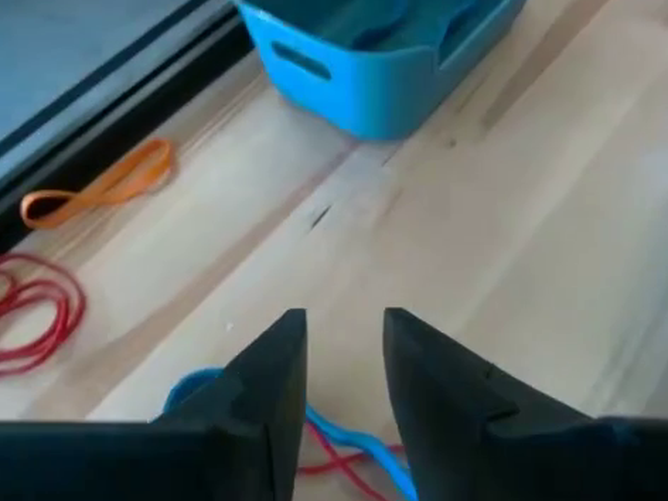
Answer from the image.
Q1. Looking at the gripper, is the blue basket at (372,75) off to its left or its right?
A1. right

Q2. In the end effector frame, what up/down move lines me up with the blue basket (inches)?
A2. up: 2.3 inches

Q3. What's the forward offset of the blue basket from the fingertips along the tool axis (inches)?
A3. 3.6 inches

